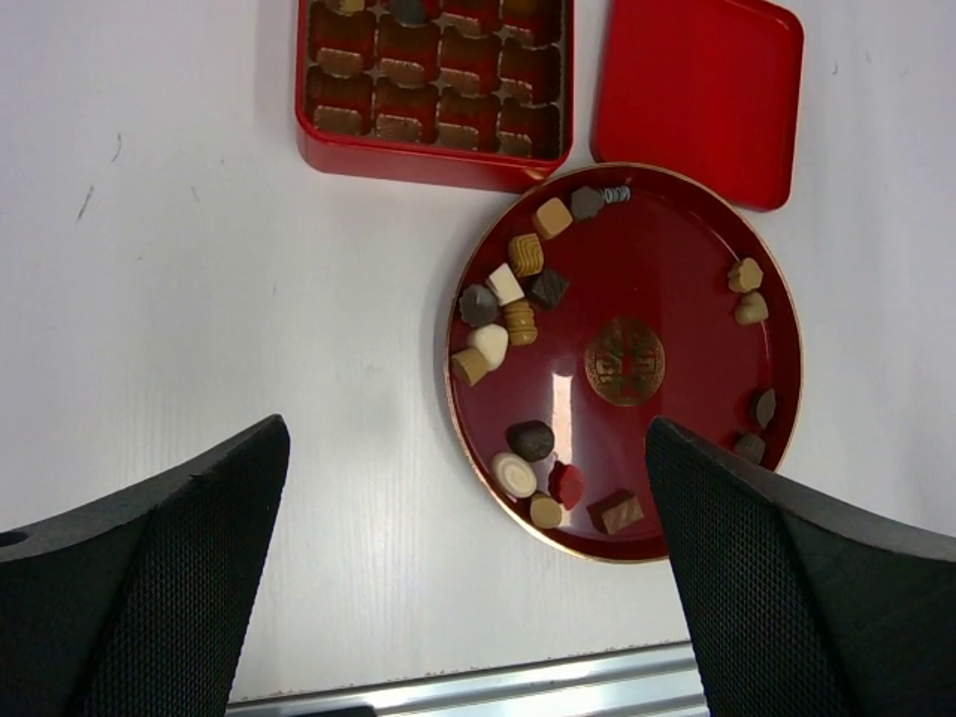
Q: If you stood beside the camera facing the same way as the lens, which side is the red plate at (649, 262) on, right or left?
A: right
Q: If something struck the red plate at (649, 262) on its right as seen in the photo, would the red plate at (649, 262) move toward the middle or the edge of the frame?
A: the middle
